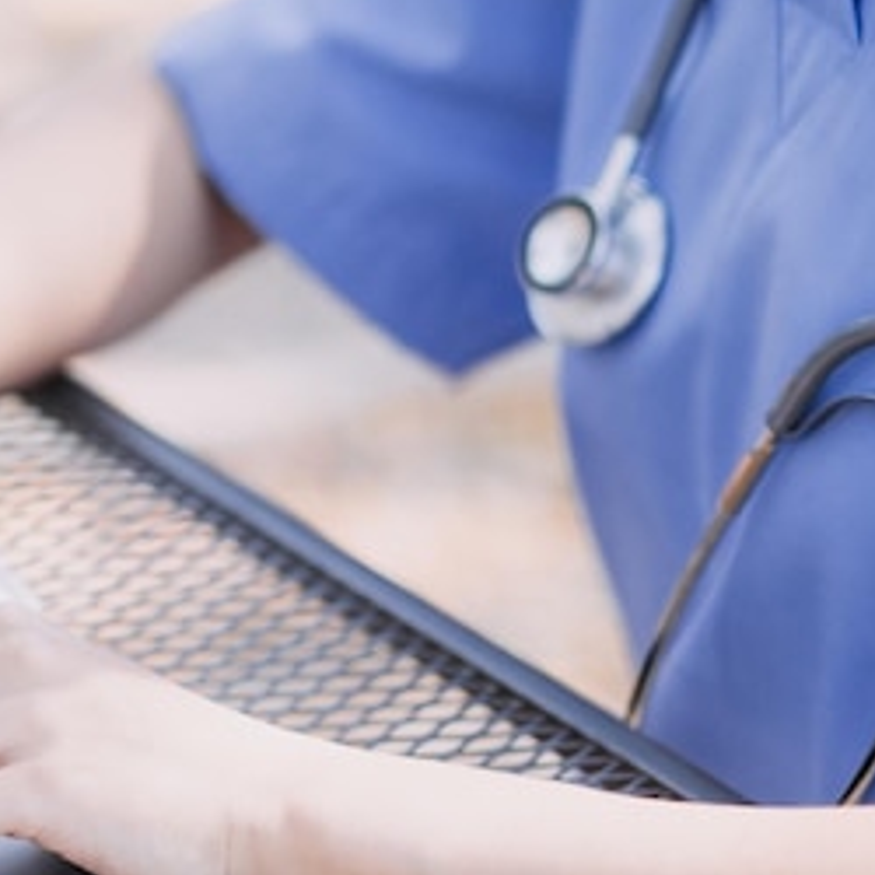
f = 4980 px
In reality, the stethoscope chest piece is 0.04 metres wide.
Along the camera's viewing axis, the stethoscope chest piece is 1.40 metres out.
